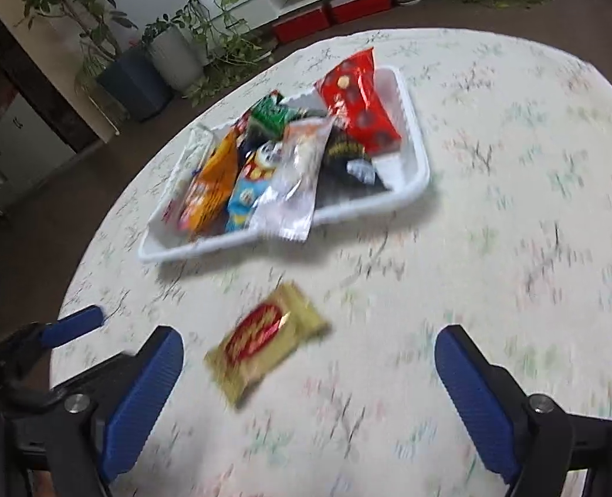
> From the camera's point of view, is the point at (121,200) or the point at (340,243) farther away?
point at (121,200)
> From where this photo was taken, how far away is the point at (307,456)? Report lengths in mm. No need to be exact. Number only.
181
> The point at (63,196) to the point at (497,260), how far? Report lengths in mm. No need to be exact. Number only.
3175
> How long would a straight line from the point at (477,368) to the point at (60,165) be? Report lengths in mm. No need to be exact. Number only.
3978
> Verify: the point at (60,165) has smaller depth from the camera than the point at (63,196). True or false?
false
> So how far away from us is the point at (477,368) in this picture? Report lengths in mm. No need to be exact. Number only.
88
> Depth estimate for the point at (497,260), please. Report lengths in mm. No need to be exact. Number only.
198
